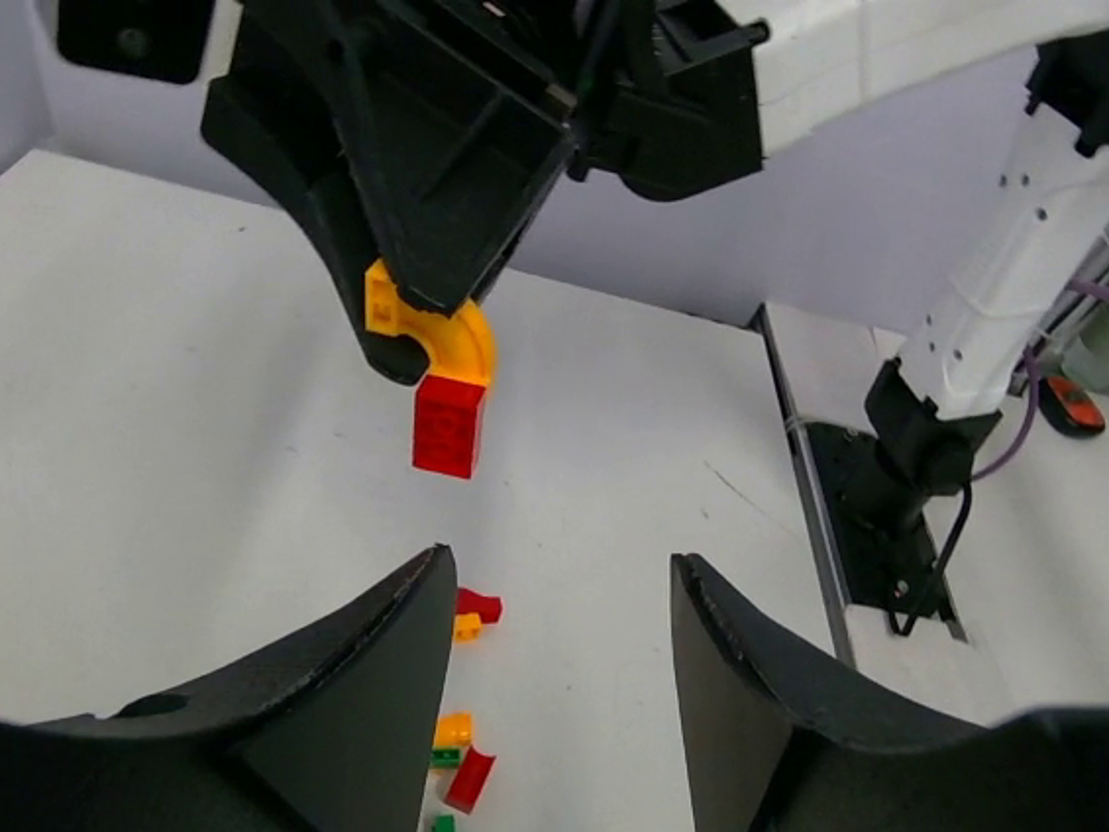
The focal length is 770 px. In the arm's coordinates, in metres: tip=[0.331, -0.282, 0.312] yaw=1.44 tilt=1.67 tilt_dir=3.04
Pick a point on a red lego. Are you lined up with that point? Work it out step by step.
Red lego: at (446, 403)
Where the gripper would land if it went straight down: below the picture
Error right in the picture ≈ -0.029 m
Error up in the picture ≈ 0.054 m
Picture right, in the arm's axes = (cos(yaw), sin(yaw)) = (cos(1.44), sin(1.44)) = (0.130, 0.991)
Picture up, in the arm's axes = (-sin(yaw), cos(yaw)) = (-0.991, 0.130)
Move = error right · picture right + error up · picture up = -0.029 · (0.130, 0.991) + 0.054 · (-0.991, 0.130) = (-0.057, -0.022) m
Goal = tip + move = (0.331, -0.282) + (-0.057, -0.022) = (0.274, -0.304) m
Distance to move = √((-0.057)² + (-0.022)²) = 0.061 m
Lined up (within 0.02 m)? 0.061 ≥ 0.02, so no
